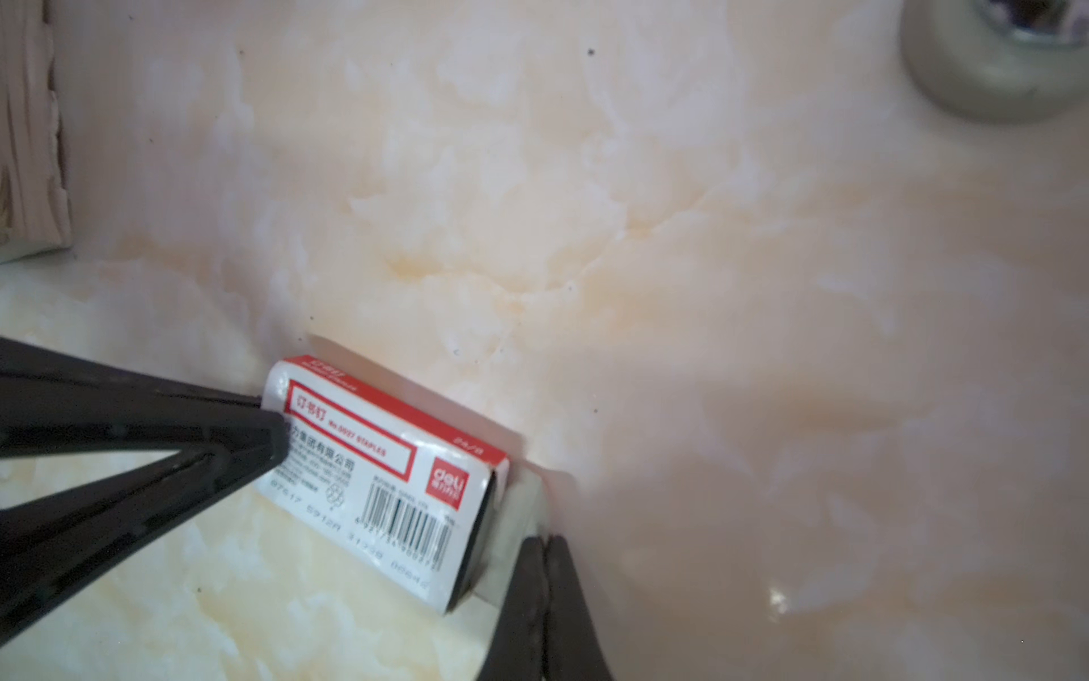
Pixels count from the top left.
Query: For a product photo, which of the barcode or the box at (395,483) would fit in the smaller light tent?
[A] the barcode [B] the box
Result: [A] the barcode
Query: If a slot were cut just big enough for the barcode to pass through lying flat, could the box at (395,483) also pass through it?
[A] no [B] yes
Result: [A] no
